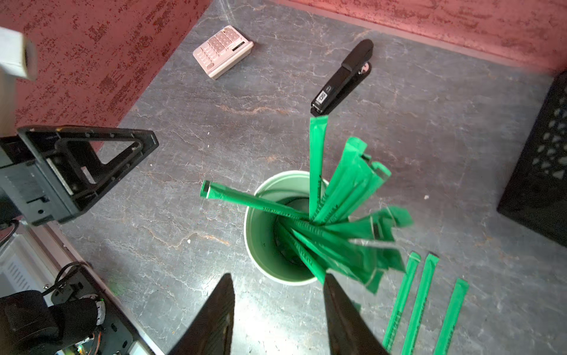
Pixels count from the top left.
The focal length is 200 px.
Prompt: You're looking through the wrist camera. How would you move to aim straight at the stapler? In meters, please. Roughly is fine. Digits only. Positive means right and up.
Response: [+0.11, +0.07]

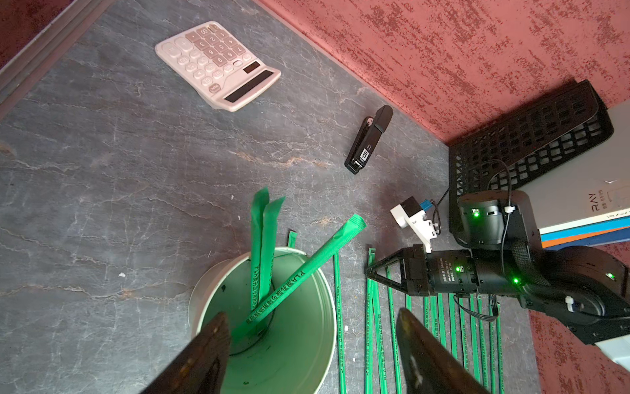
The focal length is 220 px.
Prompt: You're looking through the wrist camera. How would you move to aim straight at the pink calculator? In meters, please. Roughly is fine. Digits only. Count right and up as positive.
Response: [-0.14, +0.10]

